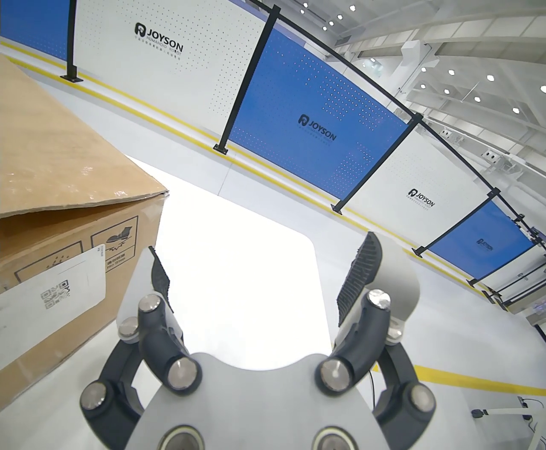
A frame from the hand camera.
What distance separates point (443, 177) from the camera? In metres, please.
Its depth is about 2.119 metres.
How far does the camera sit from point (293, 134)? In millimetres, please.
Close to 2000 millimetres.
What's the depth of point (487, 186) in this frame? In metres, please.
I'd say 2.127 metres.
